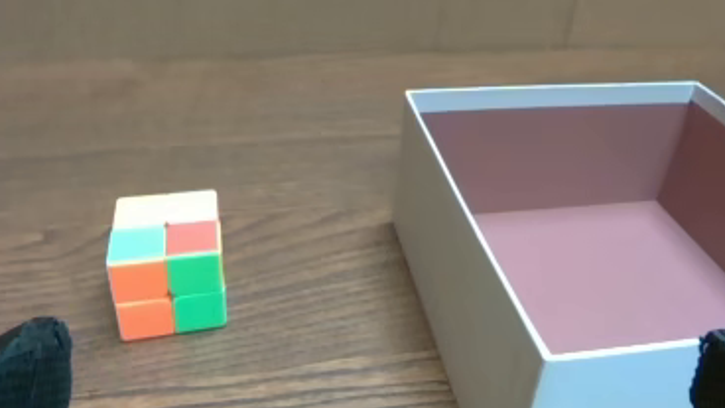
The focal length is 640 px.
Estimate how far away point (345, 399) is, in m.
0.287
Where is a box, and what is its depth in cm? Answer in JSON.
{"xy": [617, 223], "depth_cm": 41.6}
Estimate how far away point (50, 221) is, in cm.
37.9
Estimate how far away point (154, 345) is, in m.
0.304
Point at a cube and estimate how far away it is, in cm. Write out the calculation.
Location: (162, 263)
Opposite edges: (158, 196), (171, 334)
Size in pixels = sqrt((171 - 158)**2 + (334 - 196)**2) = 139 px
Real size ~ 6.7 cm
Depth = focal length * real size / size in pixels = 640 * 6.7 / 139 = 30.8 cm
